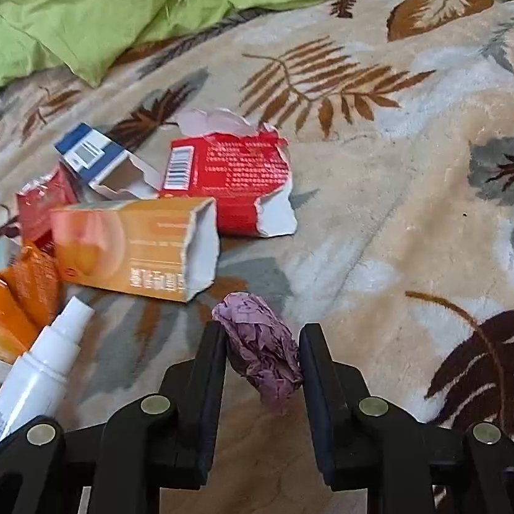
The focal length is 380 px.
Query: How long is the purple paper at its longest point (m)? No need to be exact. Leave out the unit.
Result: 0.04
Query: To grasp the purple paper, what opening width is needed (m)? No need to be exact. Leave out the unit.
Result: 0.02
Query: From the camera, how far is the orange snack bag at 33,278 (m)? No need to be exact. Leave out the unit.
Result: 0.19
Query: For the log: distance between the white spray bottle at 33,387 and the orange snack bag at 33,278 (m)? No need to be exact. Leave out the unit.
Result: 0.08
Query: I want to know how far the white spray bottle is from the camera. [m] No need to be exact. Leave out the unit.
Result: 0.14
